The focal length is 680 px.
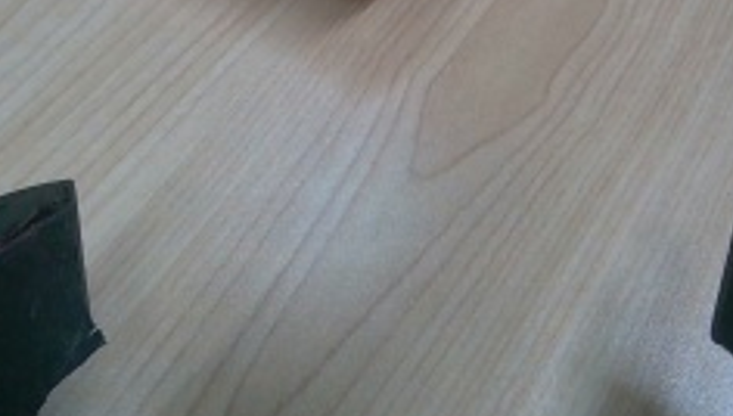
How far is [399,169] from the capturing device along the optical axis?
0.133 metres

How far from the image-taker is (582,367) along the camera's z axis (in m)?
0.111

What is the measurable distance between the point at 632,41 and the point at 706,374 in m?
0.074

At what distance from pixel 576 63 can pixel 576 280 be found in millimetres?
52

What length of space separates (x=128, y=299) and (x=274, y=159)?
39 millimetres

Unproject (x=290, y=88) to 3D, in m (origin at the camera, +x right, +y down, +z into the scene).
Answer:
(-0.017, -0.026, 0.146)

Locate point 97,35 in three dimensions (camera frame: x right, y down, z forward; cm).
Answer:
(-6.4, -4.1, 15.7)

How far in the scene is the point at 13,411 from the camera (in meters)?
0.073

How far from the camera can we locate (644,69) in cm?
14.5

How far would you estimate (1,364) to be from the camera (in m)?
0.070

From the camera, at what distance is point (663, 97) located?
0.141 metres

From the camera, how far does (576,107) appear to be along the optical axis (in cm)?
14.1

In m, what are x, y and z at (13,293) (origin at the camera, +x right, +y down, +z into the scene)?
(-0.038, 0.009, 0.072)

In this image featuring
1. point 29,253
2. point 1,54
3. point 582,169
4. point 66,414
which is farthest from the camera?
point 1,54

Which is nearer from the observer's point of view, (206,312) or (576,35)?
(206,312)

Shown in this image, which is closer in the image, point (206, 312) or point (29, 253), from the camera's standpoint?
point (29, 253)

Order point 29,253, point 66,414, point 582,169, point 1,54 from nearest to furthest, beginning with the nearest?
point 29,253 < point 66,414 < point 582,169 < point 1,54

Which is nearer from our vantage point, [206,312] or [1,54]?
[206,312]

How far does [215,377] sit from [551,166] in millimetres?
74

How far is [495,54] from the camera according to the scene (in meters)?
0.149

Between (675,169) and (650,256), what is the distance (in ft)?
0.068

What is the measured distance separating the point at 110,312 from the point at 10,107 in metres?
0.060

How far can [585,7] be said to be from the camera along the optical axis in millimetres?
156
